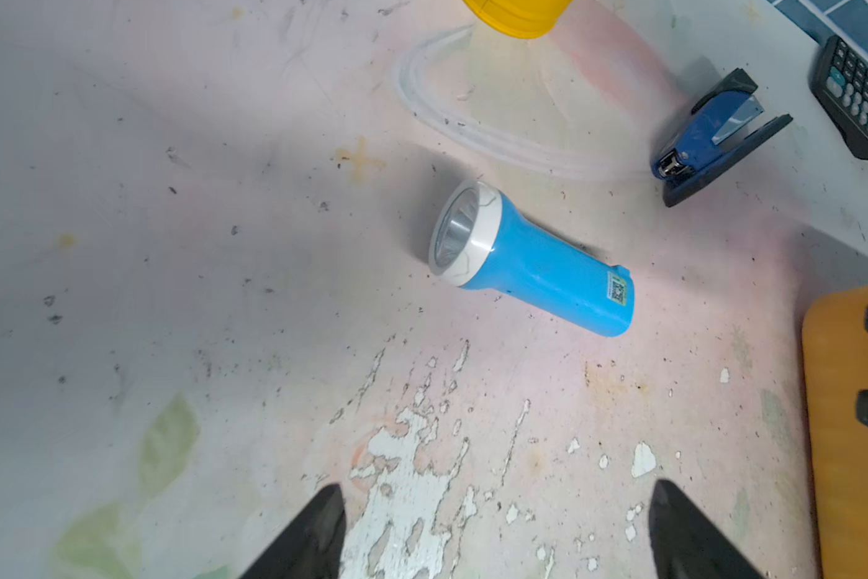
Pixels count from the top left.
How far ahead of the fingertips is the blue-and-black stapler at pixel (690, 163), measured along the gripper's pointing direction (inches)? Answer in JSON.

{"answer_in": 8.9}

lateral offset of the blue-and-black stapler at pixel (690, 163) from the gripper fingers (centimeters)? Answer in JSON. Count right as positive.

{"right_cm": 13.7}

